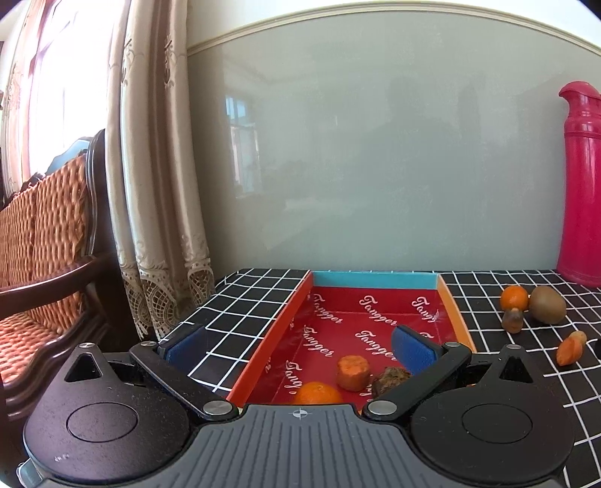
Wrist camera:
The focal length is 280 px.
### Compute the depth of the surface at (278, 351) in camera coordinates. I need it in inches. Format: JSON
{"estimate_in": 10}

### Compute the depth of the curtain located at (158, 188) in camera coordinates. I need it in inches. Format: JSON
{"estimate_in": 20}

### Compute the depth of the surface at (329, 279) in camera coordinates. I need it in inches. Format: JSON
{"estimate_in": 14}

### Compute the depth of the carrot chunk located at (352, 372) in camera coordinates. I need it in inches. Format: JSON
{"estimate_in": 9}

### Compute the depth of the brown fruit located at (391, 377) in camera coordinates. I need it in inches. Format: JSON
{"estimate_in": 8}

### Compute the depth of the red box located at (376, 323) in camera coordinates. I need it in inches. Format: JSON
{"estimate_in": 13}

